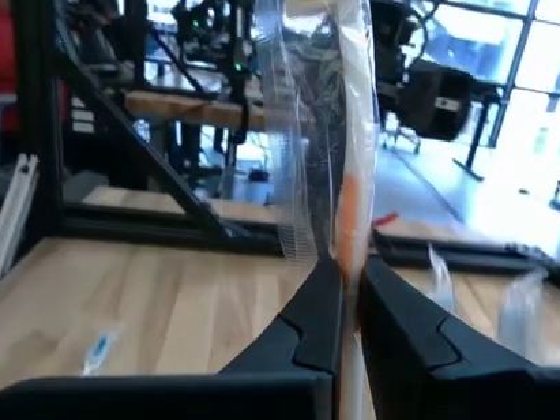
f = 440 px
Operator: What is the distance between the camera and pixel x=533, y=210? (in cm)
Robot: The camera is 330.7 centimeters from pixel x=533, y=210.
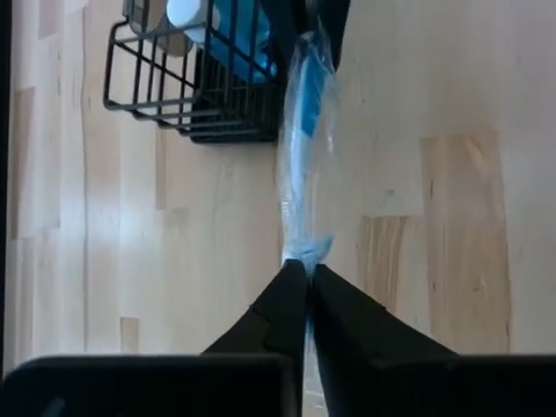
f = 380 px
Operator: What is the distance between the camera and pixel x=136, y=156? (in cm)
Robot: The camera is 38.3 centimeters from pixel x=136, y=156.
